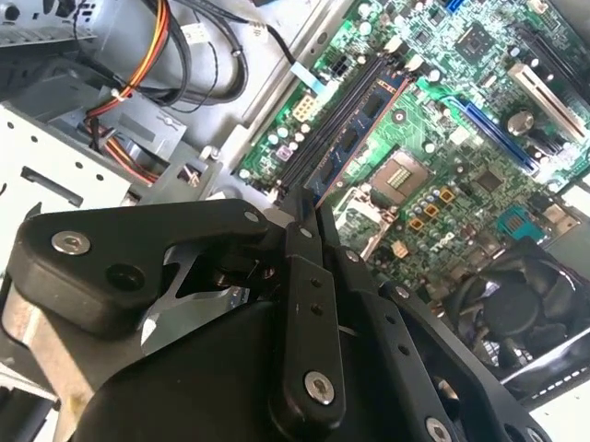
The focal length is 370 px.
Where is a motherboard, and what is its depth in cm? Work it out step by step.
Position in the image: (441, 138)
Opposite edges: (329, 43), (574, 217)
Apparent span = sqrt((574 - 329)^2 + (217 - 43)^2) = 301 px
Real span ≈ 25.2 cm
Distance = focal length * real span / apparent span = 370 * 25.2 / 301 = 31.0 cm
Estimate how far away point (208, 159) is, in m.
0.31
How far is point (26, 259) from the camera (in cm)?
6.3
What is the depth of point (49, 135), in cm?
15.9
